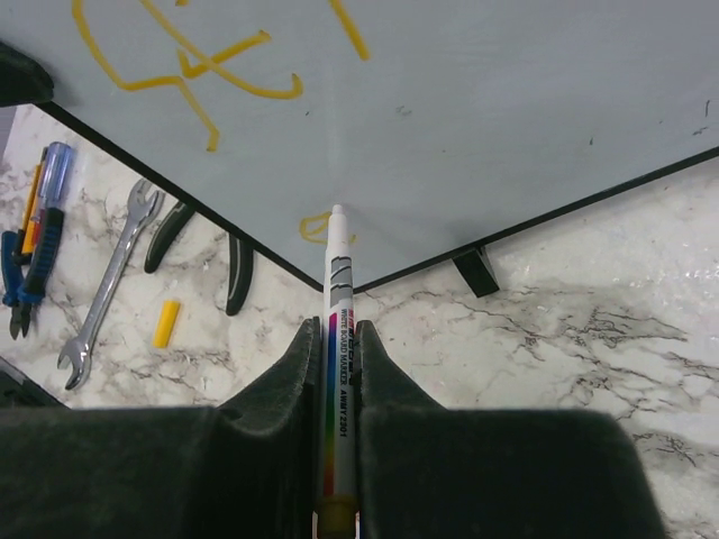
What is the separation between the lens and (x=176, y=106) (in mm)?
156

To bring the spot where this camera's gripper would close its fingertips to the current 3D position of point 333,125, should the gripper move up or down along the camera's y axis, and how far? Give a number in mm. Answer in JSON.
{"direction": "up", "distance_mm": 75}

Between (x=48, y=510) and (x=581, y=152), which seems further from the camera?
(x=581, y=152)

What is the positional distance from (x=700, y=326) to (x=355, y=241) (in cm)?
16.2

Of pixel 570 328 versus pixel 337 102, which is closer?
pixel 337 102

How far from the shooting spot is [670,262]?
0.666 feet

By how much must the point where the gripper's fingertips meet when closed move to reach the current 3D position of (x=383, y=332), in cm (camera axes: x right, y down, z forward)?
(1.9, 1.8, 12.3)

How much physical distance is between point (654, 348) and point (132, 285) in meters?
0.413

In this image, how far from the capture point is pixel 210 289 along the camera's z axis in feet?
1.174

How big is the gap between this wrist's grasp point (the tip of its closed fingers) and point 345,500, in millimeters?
67

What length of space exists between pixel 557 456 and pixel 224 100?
0.515 feet

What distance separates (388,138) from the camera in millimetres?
172

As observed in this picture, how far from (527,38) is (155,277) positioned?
360 millimetres

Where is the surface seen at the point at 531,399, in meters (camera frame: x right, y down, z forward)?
(0.086, 0.065, 0.224)

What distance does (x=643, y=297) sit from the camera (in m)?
0.206

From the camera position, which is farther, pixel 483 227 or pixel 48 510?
pixel 483 227

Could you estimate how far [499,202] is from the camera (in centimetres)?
20.5

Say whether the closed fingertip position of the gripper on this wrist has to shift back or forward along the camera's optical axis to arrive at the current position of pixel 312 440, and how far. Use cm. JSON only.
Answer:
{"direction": "back", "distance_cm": 5.5}

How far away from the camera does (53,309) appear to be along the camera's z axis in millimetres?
481

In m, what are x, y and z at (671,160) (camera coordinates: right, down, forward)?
(0.132, -0.048, 0.187)

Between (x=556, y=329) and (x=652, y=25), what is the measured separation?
13.7 cm

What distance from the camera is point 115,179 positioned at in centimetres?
45.8

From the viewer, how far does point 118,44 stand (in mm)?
137

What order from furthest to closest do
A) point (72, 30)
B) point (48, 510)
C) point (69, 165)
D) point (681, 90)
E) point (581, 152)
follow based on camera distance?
point (69, 165) → point (581, 152) → point (681, 90) → point (72, 30) → point (48, 510)

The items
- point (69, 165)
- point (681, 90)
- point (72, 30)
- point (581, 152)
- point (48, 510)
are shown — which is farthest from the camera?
point (69, 165)

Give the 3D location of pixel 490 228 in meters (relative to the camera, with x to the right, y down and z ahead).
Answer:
(0.064, -0.022, 0.220)

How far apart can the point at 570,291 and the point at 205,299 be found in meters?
0.271
